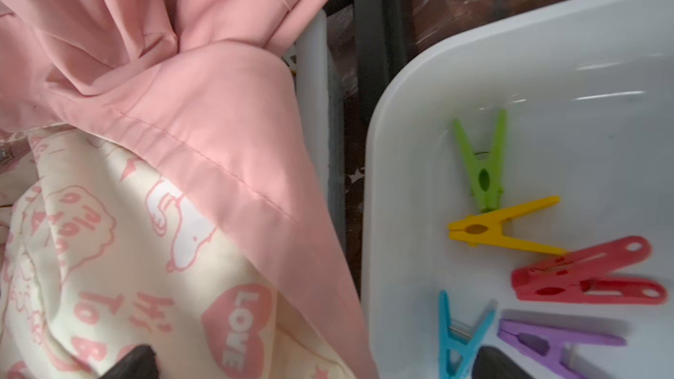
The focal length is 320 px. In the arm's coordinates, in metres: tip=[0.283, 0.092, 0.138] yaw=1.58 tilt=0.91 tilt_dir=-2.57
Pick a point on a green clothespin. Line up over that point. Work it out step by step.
Green clothespin: pixel (485, 171)
Where the gripper would land: (429, 314)
Error right in the picture ≈ 0.039 m
Error up in the picture ≈ 0.077 m
Picture right, in the arm's axes = (cos(yaw), sin(yaw)) = (cos(1.58), sin(1.58)) = (-0.009, 1.000)
Picture up, in the arm's axes = (-sin(yaw), cos(yaw)) = (-1.000, -0.009)
Move = error right * picture right + error up * picture up = 0.039 * (-0.009, 1.000) + 0.077 * (-1.000, -0.009) = (-0.077, 0.038) m
New position = tip + move = (0.283, 0.092) + (-0.077, 0.038) = (0.206, 0.130) m
Length of the move = sqrt((-0.077)^2 + 0.038^2) = 0.086 m
Lined up before the move (within 0.02 m)? 0.086 >= 0.02, so no
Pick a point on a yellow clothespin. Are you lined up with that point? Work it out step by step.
Yellow clothespin: pixel (479, 230)
Where the gripper would land: (429, 314)
Error right in the picture ≈ 0.032 m
Error up in the picture ≈ 0.045 m
Picture right, in the arm's axes = (cos(yaw), sin(yaw)) = (cos(1.58), sin(1.58)) = (-0.009, 1.000)
Picture up, in the arm's axes = (-sin(yaw), cos(yaw)) = (-1.000, -0.009)
Move = error right * picture right + error up * picture up = 0.032 * (-0.009, 1.000) + 0.045 * (-1.000, -0.009) = (-0.045, 0.032) m
New position = tip + move = (0.283, 0.092) + (-0.045, 0.032) = (0.238, 0.124) m
Length of the move = sqrt((-0.045)^2 + 0.032^2) = 0.055 m
Lined up (within 0.02 m)? 0.055 >= 0.02, so no
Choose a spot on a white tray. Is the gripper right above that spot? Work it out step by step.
White tray: pixel (631, 75)
Where the gripper would land: (429, 314)
Error right in the picture ≈ 0.106 m
Error up in the picture ≈ 0.107 m
Picture right, in the arm's axes = (cos(yaw), sin(yaw)) = (cos(1.58), sin(1.58)) = (-0.009, 1.000)
Picture up, in the arm's axes = (-sin(yaw), cos(yaw)) = (-1.000, -0.009)
Move = error right * picture right + error up * picture up = 0.106 * (-0.009, 1.000) + 0.107 * (-1.000, -0.009) = (-0.108, 0.105) m
New position = tip + move = (0.283, 0.092) + (-0.108, 0.105) = (0.175, 0.197) m
Length of the move = sqrt((-0.108)^2 + 0.105^2) = 0.151 m
Lined up (within 0.02 m)? 0.151 >= 0.02, so no
